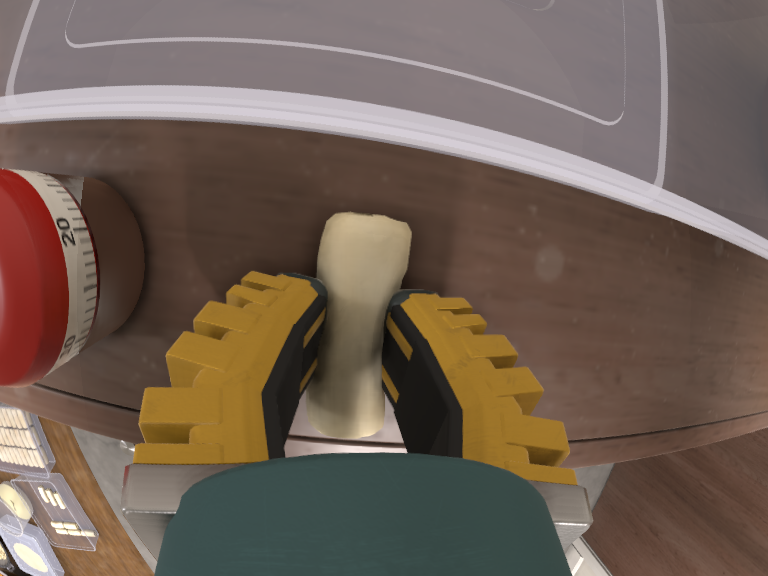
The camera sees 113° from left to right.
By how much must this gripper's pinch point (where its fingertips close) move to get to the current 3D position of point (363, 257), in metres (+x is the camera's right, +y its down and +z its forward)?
(0.004, -0.026, -0.006)

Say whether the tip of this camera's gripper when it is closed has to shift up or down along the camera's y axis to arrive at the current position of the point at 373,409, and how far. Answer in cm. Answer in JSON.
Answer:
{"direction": "down", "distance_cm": 2.2}

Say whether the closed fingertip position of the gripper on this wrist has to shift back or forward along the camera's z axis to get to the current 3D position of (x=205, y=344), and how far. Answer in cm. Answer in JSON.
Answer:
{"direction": "back", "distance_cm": 3.9}

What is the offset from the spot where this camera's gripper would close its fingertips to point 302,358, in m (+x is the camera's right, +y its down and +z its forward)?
(-0.012, 0.002, -0.016)

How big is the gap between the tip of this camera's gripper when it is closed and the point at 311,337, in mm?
16

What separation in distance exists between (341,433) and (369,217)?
0.069 m

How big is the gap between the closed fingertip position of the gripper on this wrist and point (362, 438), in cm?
5.3

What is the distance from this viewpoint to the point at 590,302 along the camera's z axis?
0.151 metres

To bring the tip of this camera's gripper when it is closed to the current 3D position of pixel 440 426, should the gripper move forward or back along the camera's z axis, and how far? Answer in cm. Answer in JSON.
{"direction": "back", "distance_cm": 3.3}

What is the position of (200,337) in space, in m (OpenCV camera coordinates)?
(-0.040, 0.011, 0.079)

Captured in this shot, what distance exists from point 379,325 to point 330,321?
14 mm

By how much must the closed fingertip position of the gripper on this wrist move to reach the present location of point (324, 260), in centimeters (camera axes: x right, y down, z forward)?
(-0.8, -2.5, -0.4)

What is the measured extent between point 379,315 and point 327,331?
0.016m

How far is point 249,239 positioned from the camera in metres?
0.128

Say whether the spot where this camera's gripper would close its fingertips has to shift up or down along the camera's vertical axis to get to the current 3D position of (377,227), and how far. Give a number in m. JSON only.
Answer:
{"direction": "up", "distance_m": 0.034}

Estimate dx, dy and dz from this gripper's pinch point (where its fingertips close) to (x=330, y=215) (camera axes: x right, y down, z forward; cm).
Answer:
(-0.9, -4.2, 1.3)

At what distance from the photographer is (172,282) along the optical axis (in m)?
0.126

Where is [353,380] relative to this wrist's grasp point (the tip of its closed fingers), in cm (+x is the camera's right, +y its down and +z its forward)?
(0.0, 1.1, 0.0)

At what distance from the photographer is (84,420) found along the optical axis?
0.432 feet

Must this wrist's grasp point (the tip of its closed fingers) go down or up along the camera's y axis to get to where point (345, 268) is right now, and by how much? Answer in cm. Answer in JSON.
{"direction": "up", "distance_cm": 2.3}
